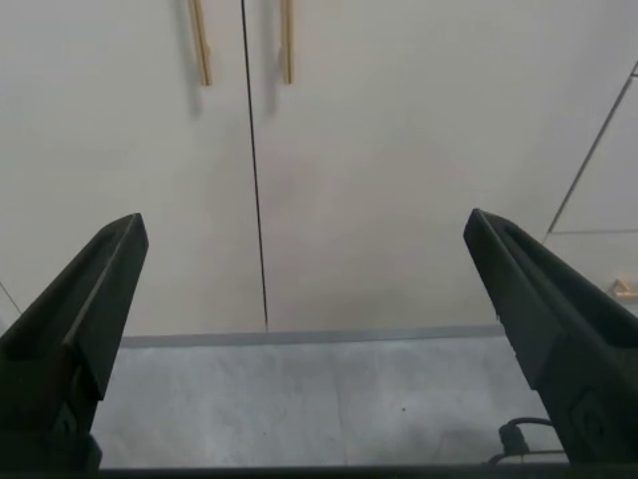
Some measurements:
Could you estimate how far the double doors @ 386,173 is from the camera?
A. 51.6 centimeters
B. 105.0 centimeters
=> A.
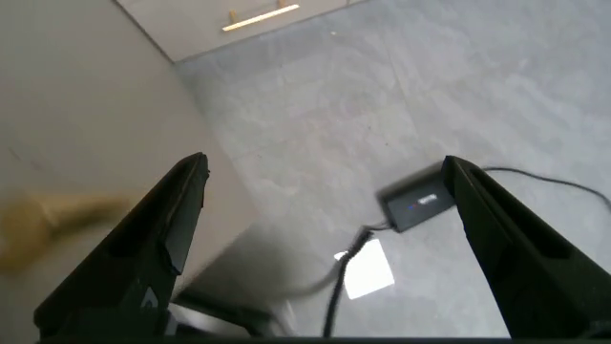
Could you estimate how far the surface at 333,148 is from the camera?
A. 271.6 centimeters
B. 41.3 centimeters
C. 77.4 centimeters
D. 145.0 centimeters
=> C.
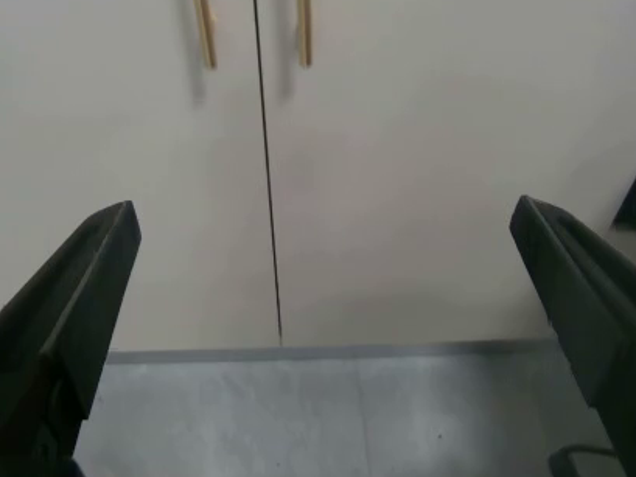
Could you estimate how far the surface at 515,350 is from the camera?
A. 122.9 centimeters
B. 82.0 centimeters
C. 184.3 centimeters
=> B.
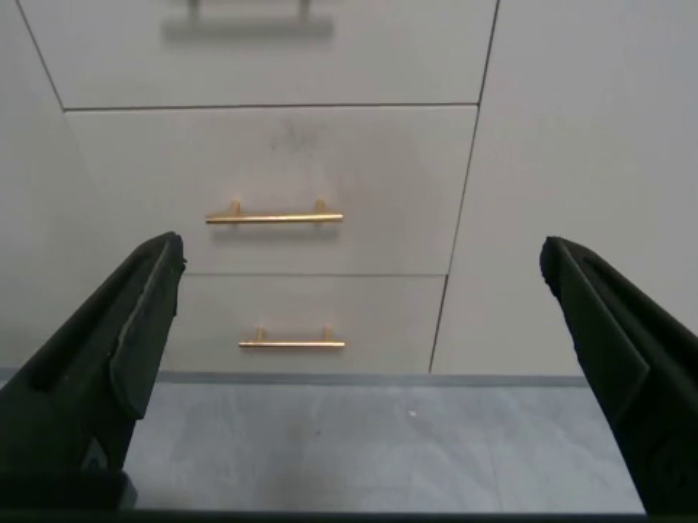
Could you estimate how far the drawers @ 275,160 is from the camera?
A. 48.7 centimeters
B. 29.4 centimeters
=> A.
